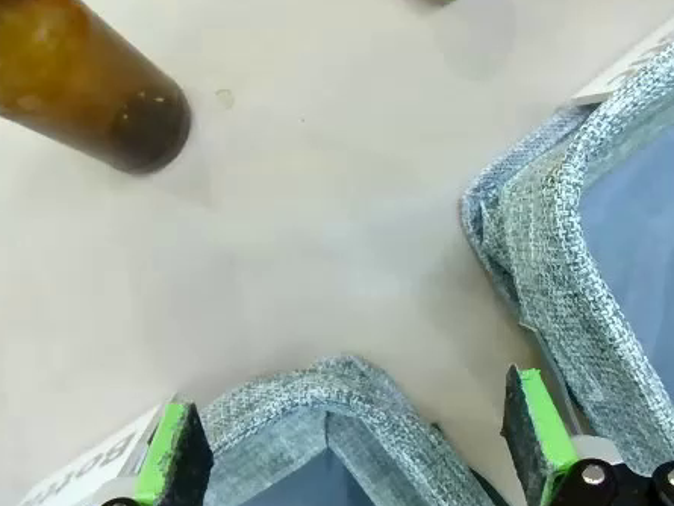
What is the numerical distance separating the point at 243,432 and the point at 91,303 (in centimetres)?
13.8

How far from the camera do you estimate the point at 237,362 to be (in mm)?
253

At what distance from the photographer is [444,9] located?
0.834 feet

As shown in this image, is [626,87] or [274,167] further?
[274,167]

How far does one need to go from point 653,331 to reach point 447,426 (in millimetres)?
104

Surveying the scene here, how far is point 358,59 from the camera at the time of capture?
0.26 m

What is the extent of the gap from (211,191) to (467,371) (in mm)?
148

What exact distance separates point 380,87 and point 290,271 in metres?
0.10

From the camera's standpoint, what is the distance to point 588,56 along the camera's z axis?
0.24m

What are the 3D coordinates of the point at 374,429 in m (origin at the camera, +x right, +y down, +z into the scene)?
(0.012, 0.057, 0.171)

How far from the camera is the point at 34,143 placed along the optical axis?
28.1cm

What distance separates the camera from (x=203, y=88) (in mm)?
268

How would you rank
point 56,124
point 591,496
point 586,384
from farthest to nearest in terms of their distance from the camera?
1. point 56,124
2. point 586,384
3. point 591,496

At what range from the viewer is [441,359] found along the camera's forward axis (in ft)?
0.79

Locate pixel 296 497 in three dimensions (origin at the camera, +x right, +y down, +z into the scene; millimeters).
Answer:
(-19, 113, 238)

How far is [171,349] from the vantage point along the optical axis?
0.845 feet

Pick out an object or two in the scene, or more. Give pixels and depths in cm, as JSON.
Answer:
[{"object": "standing brown bottle", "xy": [34, 41], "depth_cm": 15.7}]

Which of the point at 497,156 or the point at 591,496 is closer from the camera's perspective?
the point at 591,496
